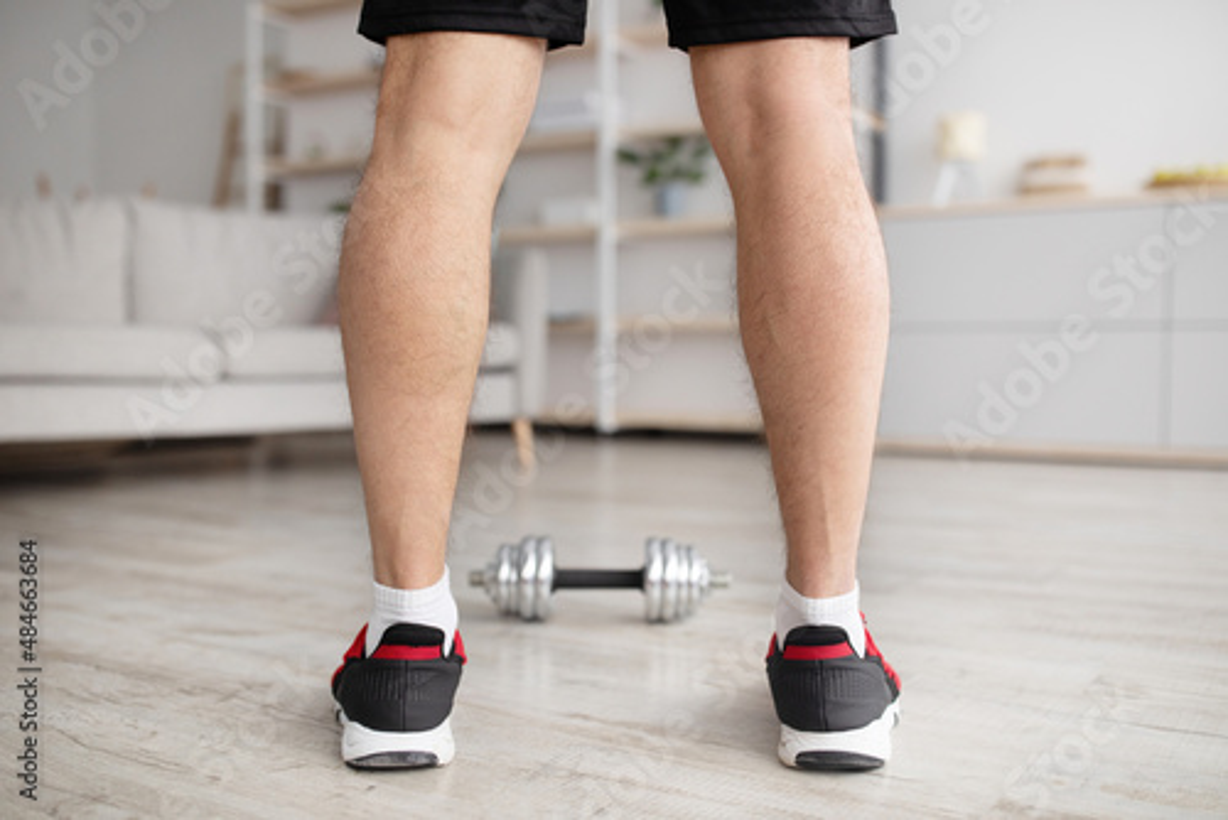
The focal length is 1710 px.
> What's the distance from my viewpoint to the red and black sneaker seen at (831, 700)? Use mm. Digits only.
1281
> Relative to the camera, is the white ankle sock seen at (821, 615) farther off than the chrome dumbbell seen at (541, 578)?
nope
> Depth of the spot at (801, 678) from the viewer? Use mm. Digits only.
1295
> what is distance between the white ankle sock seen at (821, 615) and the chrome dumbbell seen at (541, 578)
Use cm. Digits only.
44.2
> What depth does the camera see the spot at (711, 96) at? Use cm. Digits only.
134.3
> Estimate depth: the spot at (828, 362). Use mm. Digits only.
1298
